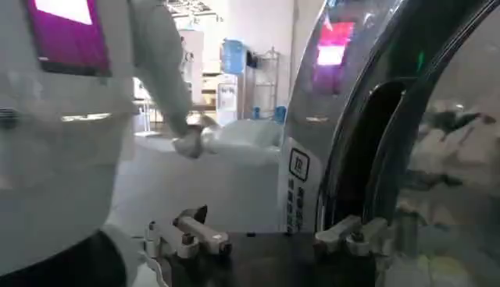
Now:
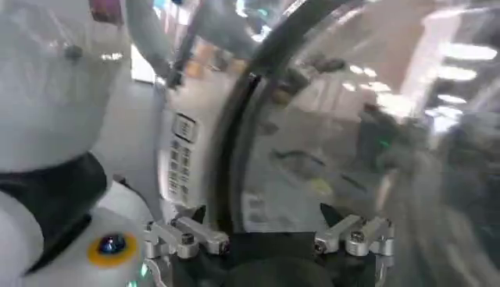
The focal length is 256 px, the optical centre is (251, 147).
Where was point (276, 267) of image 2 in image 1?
moved
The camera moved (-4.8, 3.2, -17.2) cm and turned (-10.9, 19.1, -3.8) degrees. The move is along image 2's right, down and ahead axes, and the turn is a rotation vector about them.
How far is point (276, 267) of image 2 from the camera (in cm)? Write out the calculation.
Match in image 1: it moved, so can't triangulate
Estimated depth ~ 12.3 cm
